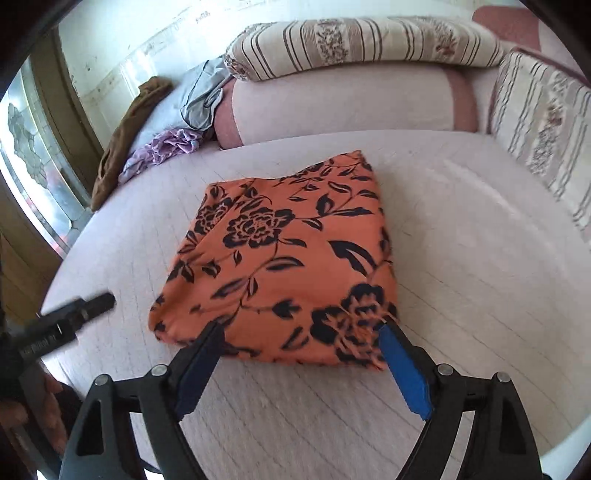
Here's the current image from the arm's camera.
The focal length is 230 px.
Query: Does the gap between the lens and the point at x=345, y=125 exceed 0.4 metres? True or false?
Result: True.
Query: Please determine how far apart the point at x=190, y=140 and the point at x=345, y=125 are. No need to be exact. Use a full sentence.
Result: The estimated distance from the point at x=345, y=125 to the point at x=190, y=140 is 0.53 metres.
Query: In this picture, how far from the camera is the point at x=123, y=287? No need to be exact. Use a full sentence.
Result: The camera sees the point at x=123, y=287 at a depth of 0.37 metres.
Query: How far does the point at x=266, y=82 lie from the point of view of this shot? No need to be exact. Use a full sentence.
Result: The distance from the camera to the point at x=266, y=82 is 0.55 metres.
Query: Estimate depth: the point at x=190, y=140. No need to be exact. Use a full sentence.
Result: From where the picture was taken, the point at x=190, y=140 is about 0.67 metres away.
